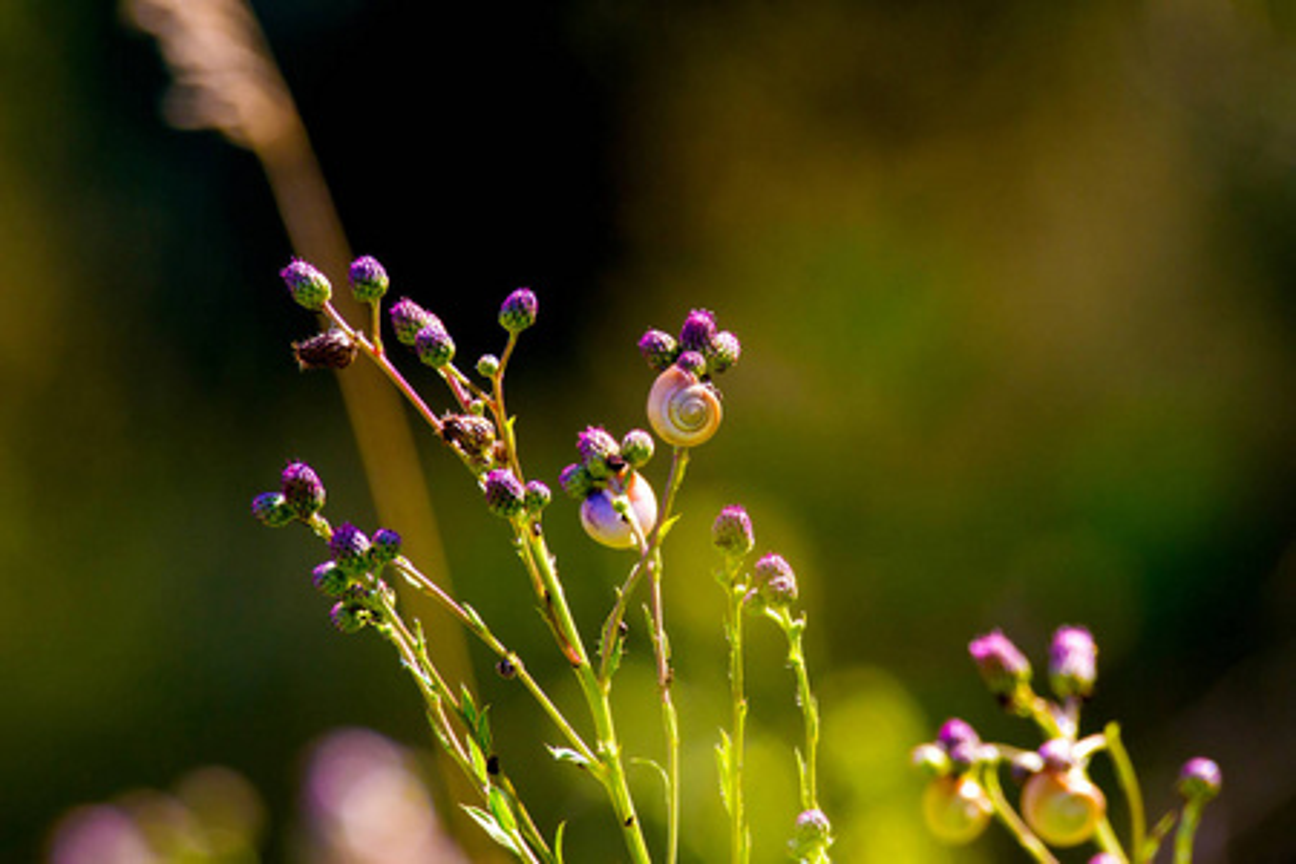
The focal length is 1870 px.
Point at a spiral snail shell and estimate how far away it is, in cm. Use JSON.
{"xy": [684, 407], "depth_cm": 32.7}
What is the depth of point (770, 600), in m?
0.344
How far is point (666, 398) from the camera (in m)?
0.329
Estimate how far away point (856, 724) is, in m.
0.446
